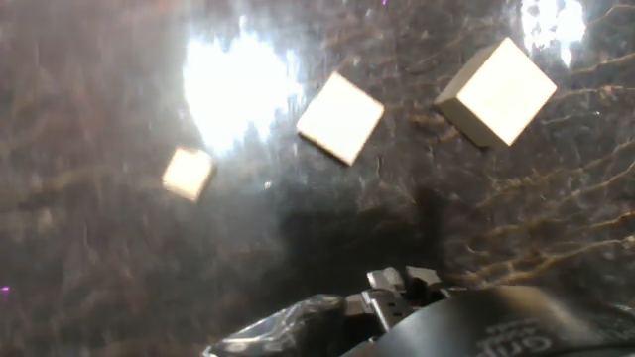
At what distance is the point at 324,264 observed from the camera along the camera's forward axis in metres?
0.406

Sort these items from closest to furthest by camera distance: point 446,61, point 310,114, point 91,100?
point 310,114 < point 91,100 < point 446,61

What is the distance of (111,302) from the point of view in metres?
0.387

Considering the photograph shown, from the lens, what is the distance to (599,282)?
17.23 inches

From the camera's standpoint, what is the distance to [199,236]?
392 millimetres

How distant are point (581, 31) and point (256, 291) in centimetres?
38.3

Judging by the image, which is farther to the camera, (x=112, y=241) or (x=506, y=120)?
(x=112, y=241)

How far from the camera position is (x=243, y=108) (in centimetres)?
38.9

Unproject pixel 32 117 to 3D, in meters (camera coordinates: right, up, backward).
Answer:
(-0.240, 0.053, -0.370)

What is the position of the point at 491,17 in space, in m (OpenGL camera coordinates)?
(0.151, 0.149, -0.408)

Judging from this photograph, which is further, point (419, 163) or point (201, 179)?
point (419, 163)

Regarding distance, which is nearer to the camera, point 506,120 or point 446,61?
point 506,120

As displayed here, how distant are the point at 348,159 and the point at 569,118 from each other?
226 millimetres

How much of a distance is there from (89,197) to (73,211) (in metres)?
0.017

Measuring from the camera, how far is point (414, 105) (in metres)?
0.406

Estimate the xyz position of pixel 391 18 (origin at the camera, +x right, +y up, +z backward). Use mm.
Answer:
(59, 144, -398)

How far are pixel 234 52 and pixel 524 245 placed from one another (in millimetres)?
319

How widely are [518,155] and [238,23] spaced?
279mm

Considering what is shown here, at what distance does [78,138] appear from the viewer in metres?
0.375

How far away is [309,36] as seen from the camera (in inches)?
15.38

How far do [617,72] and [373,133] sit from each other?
242mm

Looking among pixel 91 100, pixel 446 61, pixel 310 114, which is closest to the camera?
pixel 310 114

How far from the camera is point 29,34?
364 millimetres
